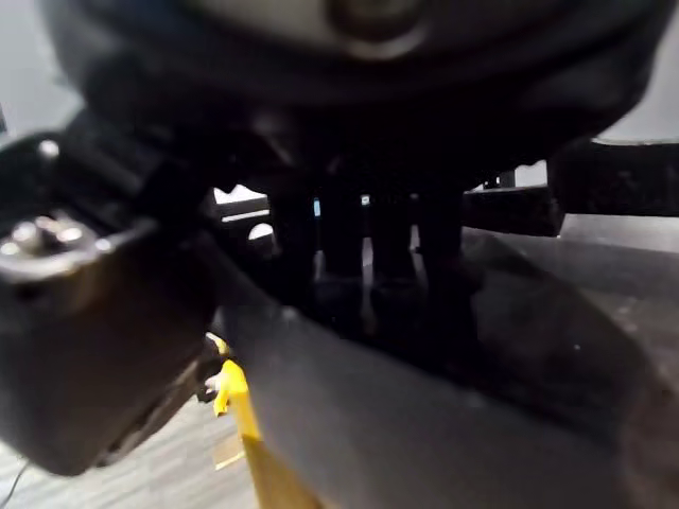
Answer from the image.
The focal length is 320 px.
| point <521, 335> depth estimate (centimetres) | 6.5 |
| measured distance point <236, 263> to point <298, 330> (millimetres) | 17 |
